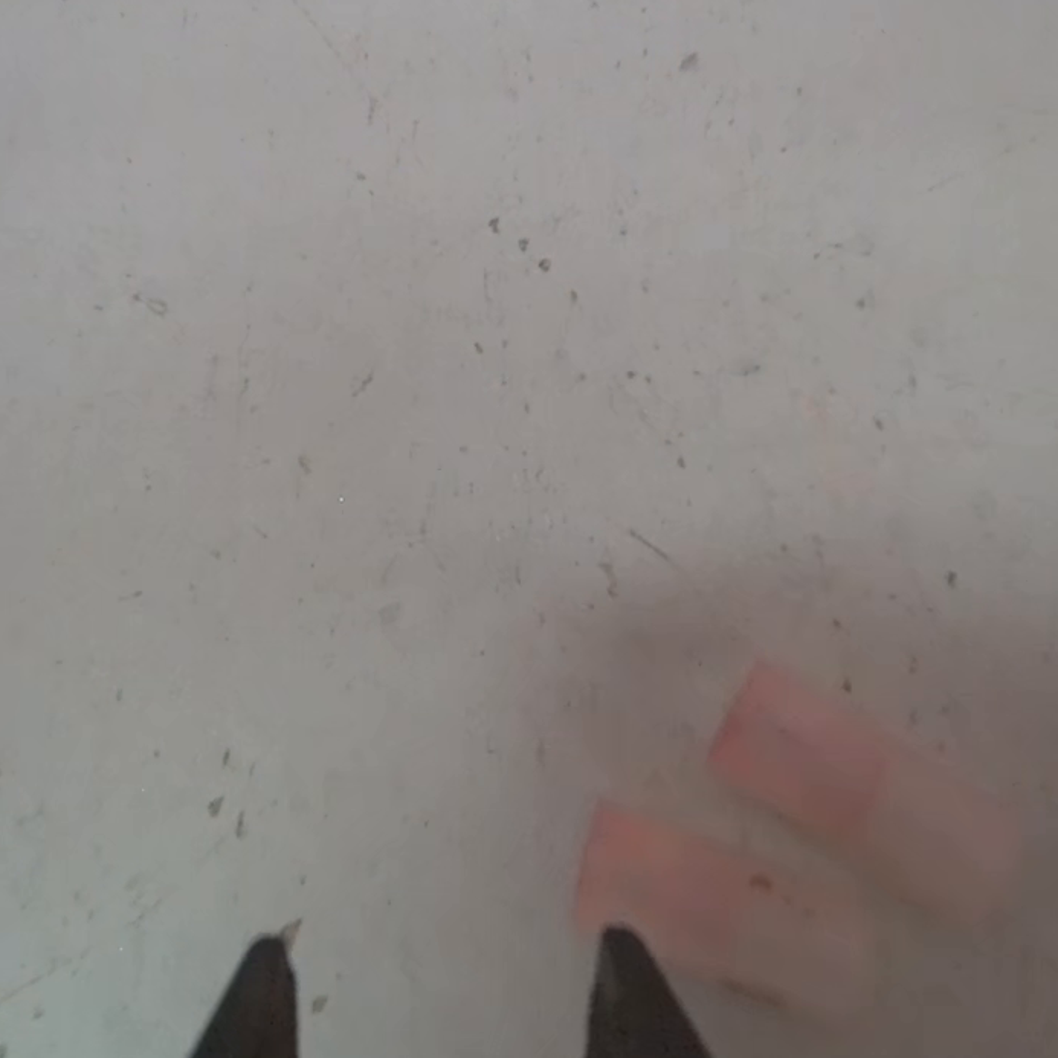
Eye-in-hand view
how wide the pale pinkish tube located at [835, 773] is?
roughly 1.8 centimeters
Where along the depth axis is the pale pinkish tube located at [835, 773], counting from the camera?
roughly 14.7 centimeters
